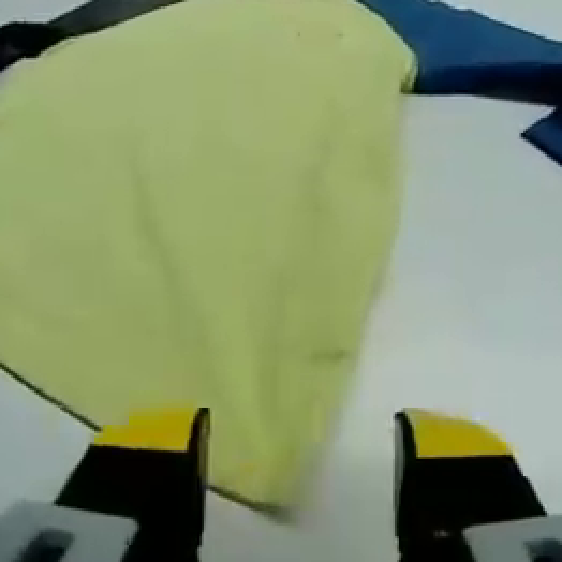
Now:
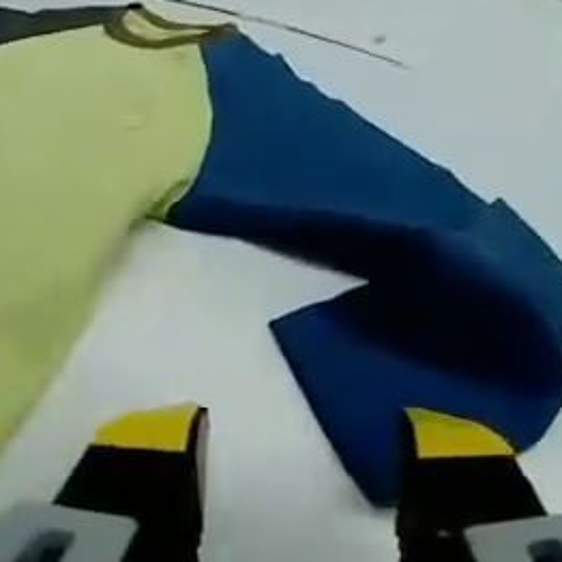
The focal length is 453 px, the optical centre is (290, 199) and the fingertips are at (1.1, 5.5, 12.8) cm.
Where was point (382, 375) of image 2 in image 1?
out of view
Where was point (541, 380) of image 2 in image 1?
out of view
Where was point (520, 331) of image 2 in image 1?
out of view
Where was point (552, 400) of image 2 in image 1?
out of view
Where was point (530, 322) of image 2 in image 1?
out of view
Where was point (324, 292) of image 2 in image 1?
[538, 115]
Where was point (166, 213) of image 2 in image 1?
[412, 87]
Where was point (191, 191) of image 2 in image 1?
[420, 71]
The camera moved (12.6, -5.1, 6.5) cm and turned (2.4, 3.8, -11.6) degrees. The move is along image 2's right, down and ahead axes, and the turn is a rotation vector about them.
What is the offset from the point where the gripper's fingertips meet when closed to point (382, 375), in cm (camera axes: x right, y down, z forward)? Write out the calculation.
Same point in image 1: out of view, so can't triangulate
Estimated depth ≈ 15.9 cm
Right of the camera ≈ 3.5 cm
Down from the camera ≈ 6.6 cm
From the fingertips = (right, down, depth) - fingertips = (3.5, 6.6, 15.9) - (1.1, 5.5, 12.8) = (2.4, 1.1, 3.1) cm
Is that point where the fingertips would close? no
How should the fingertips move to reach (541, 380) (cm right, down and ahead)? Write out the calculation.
Same point in image 1: out of view, so can't triangulate
Estimated depth ≈ 14.7 cm
Right of the camera ≈ 9.8 cm
Down from the camera ≈ 7.1 cm
From the fingertips = (right, down, depth) - fingertips = (9.8, 7.1, 14.7) - (1.1, 5.5, 12.8) = (8.7, 1.6, 1.9) cm
Is that point where the fingertips would close? no
